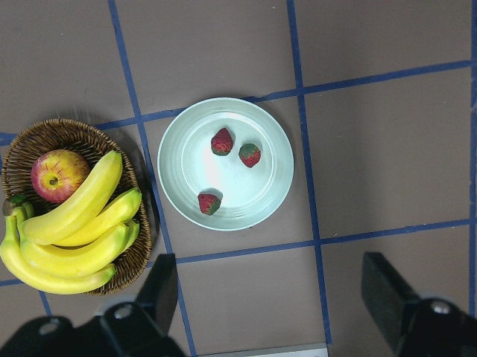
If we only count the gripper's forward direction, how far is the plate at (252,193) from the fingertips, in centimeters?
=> 37.0 cm
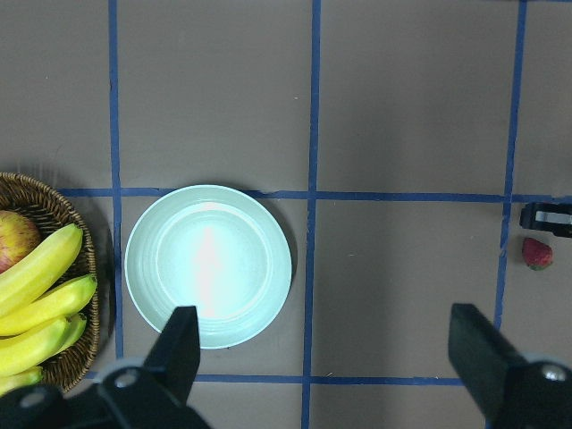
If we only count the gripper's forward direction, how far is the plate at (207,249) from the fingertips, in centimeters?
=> 34.3 cm
